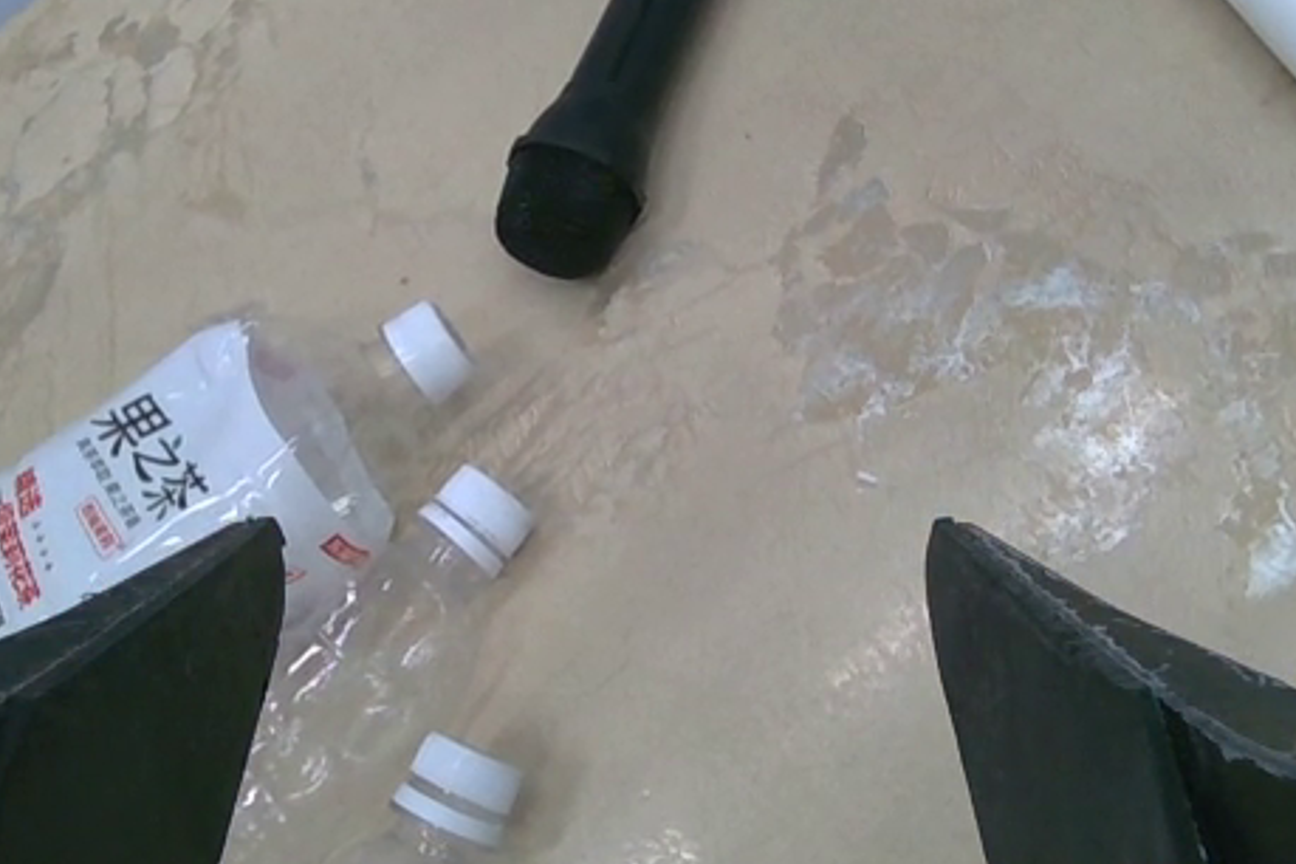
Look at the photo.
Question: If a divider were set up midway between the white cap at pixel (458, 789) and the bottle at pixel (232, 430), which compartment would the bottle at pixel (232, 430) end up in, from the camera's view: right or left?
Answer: left

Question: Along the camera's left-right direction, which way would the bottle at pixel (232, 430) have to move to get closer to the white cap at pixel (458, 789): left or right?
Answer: right

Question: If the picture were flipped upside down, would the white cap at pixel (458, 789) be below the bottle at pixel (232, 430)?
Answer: no

